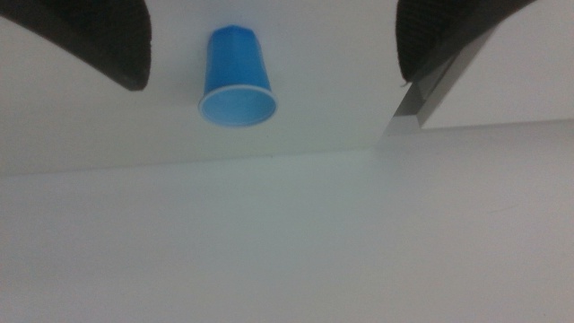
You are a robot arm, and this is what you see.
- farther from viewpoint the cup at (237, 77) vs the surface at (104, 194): the surface at (104, 194)
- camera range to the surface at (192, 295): 55.6 cm
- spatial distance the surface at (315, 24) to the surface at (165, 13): 13.5 cm
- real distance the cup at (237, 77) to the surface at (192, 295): 34.5 cm
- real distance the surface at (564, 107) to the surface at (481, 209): 19.0 cm
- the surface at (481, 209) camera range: 63.1 cm
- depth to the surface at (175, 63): 41.1 cm
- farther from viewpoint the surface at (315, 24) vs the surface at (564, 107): the surface at (564, 107)
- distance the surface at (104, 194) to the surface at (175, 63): 29.4 cm
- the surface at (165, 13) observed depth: 35.1 cm
